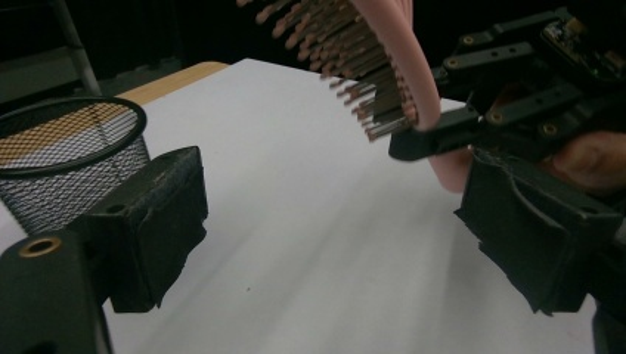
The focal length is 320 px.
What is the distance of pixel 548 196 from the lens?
6.6 centimetres

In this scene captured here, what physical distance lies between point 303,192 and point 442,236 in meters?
0.124

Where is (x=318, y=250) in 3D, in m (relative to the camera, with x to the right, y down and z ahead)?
(0.005, 0.056, 0.242)

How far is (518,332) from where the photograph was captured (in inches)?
7.72

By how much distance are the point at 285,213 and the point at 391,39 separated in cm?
18.6

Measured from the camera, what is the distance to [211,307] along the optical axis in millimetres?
202

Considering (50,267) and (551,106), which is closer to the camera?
(50,267)

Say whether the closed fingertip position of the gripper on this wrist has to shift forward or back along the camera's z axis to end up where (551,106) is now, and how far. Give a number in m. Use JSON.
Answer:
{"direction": "forward", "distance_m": 0.035}

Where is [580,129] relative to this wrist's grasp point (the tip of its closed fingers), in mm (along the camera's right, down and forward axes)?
(110, -28, 29)

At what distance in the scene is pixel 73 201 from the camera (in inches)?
6.68

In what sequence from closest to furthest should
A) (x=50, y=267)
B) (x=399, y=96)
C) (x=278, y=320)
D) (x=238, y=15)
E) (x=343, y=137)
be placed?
1. (x=50, y=267)
2. (x=399, y=96)
3. (x=278, y=320)
4. (x=343, y=137)
5. (x=238, y=15)

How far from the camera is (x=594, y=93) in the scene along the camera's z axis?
15.1cm

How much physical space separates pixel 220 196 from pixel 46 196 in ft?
0.442

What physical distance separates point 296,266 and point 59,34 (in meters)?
1.806

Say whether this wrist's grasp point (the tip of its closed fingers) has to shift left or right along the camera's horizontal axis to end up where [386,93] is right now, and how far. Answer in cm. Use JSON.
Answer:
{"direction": "right", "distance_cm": 2.2}

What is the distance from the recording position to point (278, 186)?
30.1 centimetres

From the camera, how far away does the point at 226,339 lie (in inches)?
7.31

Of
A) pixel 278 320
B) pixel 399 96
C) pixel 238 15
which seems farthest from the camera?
pixel 238 15

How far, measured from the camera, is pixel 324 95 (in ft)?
1.564

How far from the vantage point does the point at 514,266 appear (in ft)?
0.247

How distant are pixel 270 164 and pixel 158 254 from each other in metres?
0.259

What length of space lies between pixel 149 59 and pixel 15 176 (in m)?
2.466

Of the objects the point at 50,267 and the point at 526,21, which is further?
the point at 526,21

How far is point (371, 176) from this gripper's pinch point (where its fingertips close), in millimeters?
213

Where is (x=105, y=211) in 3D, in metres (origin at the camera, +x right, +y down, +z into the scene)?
(-0.040, 0.007, 0.062)

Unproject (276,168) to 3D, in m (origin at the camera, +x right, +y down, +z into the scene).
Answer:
(-0.035, -0.008, 0.323)

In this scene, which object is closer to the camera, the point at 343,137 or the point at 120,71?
the point at 343,137
